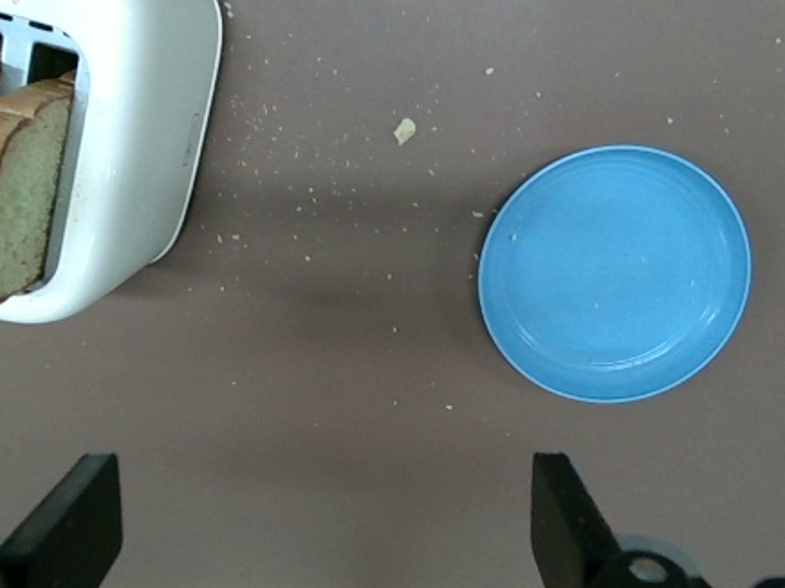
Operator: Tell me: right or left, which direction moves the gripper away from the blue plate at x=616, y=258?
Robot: left
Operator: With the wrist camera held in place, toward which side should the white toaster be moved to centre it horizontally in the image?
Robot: right
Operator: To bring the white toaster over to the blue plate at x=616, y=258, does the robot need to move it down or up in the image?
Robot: down
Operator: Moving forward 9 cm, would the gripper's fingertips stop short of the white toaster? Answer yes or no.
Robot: yes
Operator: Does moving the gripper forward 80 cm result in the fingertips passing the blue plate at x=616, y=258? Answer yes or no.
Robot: yes
